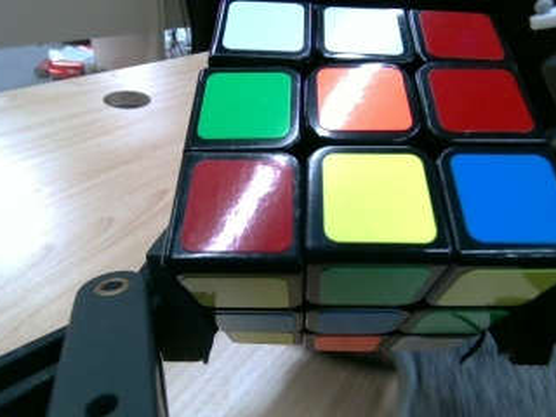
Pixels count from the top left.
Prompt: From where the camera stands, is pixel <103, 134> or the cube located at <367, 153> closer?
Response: The cube located at <367, 153> is in front.

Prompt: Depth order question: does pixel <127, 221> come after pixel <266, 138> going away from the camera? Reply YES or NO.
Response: YES

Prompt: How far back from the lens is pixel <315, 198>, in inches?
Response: Around 2.5 in.

